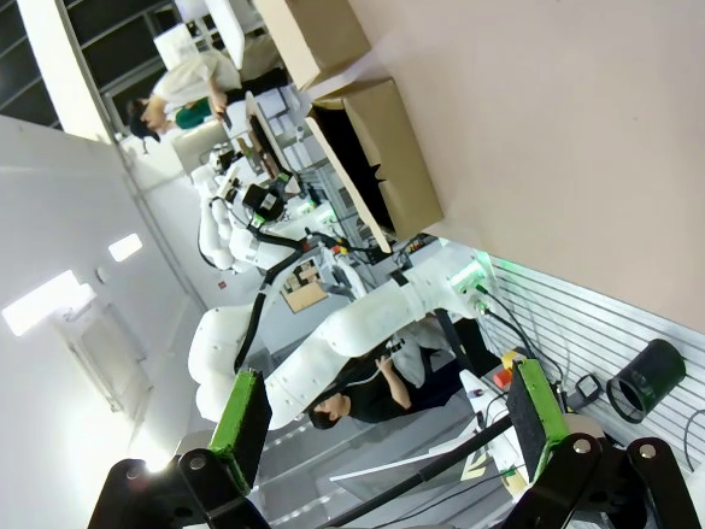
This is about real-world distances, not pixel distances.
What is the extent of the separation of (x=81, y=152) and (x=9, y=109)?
1.901 m

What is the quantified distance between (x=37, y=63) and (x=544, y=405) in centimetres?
687.8

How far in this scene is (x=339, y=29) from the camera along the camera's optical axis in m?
0.581

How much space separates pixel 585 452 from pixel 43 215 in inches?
145.76

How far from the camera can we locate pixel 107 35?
5.106m

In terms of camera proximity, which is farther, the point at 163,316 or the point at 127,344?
the point at 163,316

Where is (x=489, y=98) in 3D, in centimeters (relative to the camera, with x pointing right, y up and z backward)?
(14.0, 17.0, -41.4)

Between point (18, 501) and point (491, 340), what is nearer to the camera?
point (491, 340)

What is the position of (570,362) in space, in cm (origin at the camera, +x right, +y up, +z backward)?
(43.8, -19.6, -79.8)

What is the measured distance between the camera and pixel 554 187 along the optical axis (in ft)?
1.278

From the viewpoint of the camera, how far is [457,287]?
0.968 meters

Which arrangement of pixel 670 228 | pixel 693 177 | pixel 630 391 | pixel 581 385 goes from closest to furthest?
pixel 693 177, pixel 670 228, pixel 630 391, pixel 581 385

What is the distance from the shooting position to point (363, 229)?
8.469 feet

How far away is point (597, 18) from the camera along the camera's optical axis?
235mm

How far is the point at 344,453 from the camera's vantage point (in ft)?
13.026

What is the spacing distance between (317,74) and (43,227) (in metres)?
3.147

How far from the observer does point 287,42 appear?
0.646 m

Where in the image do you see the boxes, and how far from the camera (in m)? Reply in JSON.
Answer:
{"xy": [380, 150], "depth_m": 0.618}
